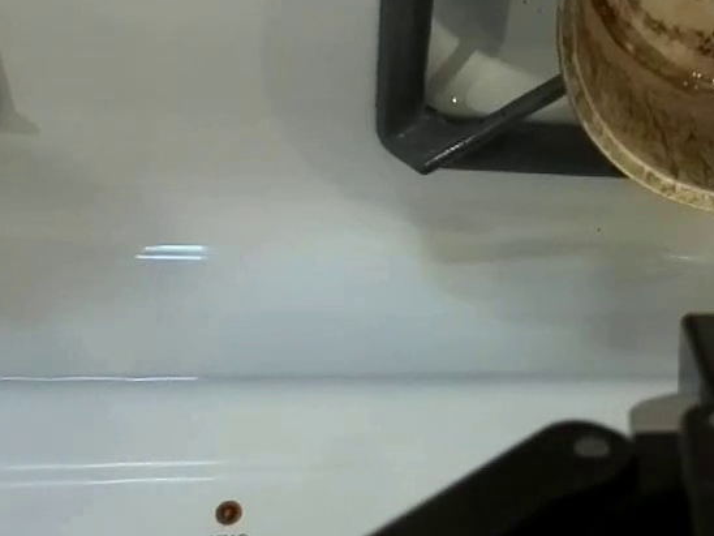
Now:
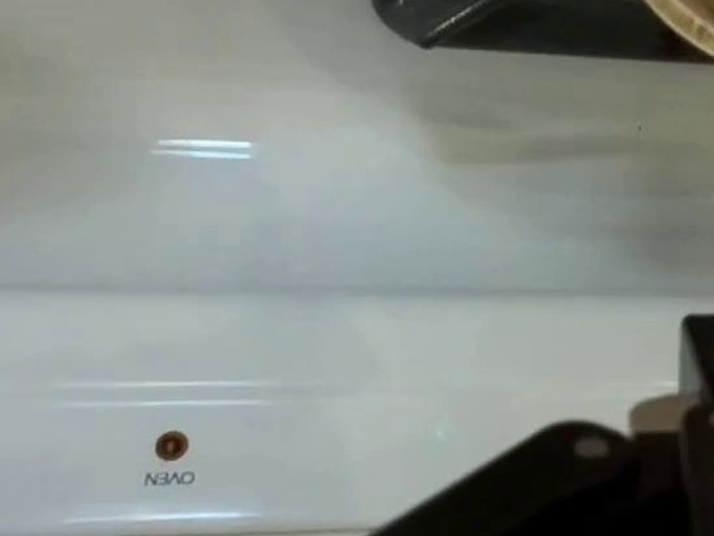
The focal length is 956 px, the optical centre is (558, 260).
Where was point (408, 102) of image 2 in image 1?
[404, 212]
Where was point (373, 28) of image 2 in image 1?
[379, 155]
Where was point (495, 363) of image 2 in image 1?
[487, 439]
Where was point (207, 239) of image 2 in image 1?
[233, 331]
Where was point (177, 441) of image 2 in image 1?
[233, 509]
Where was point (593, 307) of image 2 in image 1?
[565, 390]
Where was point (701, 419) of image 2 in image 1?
on the gripper
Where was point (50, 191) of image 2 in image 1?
[97, 291]
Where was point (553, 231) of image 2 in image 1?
[526, 319]
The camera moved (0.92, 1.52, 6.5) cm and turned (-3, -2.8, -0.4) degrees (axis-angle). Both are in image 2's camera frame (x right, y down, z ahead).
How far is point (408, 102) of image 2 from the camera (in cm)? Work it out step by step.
In image 1: (404, 212)
Lens distortion: small
Corrected for the turn = (404, 212) rotated by (3, 2.8, 0.4) degrees = (452, 161)
Disparity in y = 161 - 102 = 59 px
Pixels from centre = 161 - 260 = -99 px
Depth = (focal length · move down - pixels from centre · move ahead) / disparity = (956 · 1.52 - (-99) · 6.5) / 59 = (1453.12 - (-643.5)) / 59 = 2096.62 / 59 = 35.5 cm
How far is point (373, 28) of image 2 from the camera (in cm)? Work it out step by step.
In image 1: (379, 155)
Lens distortion: small
Corrected for the turn = (379, 155) rotated by (3, 2.8, 0.4) degrees = (427, 104)
Disparity in y = 104 - 28 = 76 px
Pixels from centre = 104 - 260 = -156 px
Depth = (focal length · move down - pixels from centre · move ahead) / disparity = (956 · 1.52 - (-156) · 6.5) / 76 = (1453.12 - (-1014)) / 76 = 2467.12 / 76 = 32.5 cm
